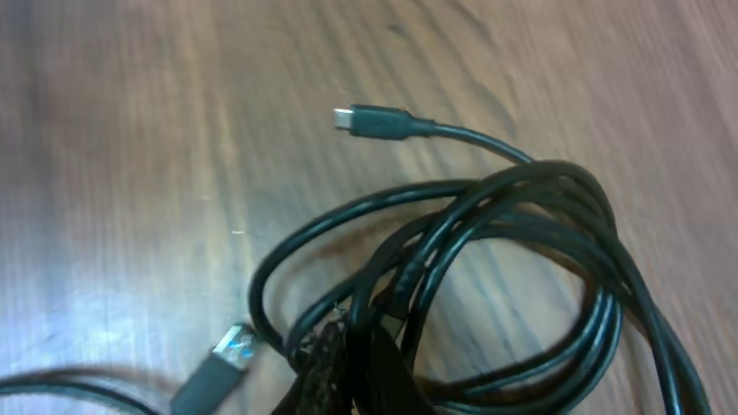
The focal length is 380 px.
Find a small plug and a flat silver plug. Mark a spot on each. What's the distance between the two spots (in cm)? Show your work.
Small plug: pixel (375, 121), depth ≈ 15.7 cm
Flat silver plug: pixel (219, 363), depth ≈ 13.9 cm
Gap in the image plane ≈ 11.1 cm
Depth gap = 15.7 - 13.9 = 1.8 cm
Straight-line distance = sqrt(gap in the image plane^2 + depth gap^2) = sqrt(11.1^2 + 1.8^2) = 11.2 cm
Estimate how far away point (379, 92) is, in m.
0.161
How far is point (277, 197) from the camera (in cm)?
15.3
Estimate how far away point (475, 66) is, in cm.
16.4
